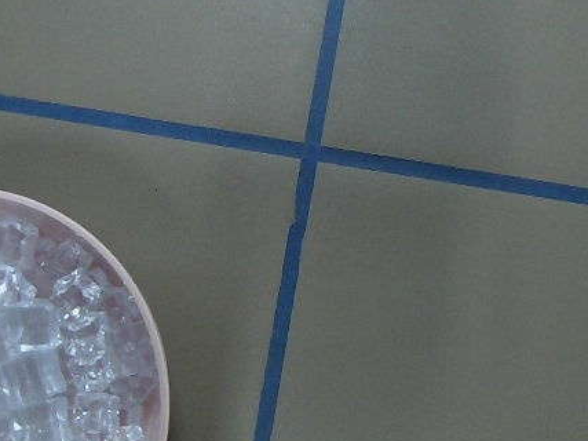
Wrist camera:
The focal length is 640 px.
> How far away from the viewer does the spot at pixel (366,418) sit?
~38.0 centimeters.
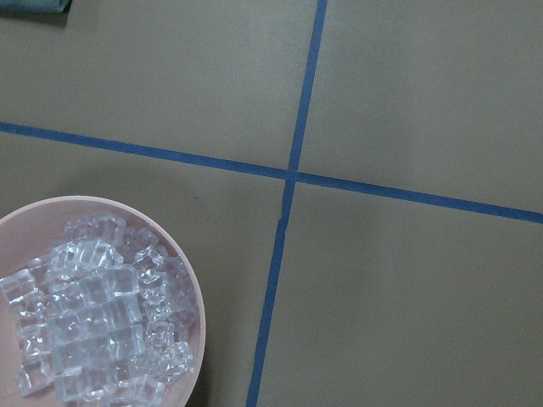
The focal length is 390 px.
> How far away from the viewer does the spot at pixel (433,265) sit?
~38.6 centimeters.
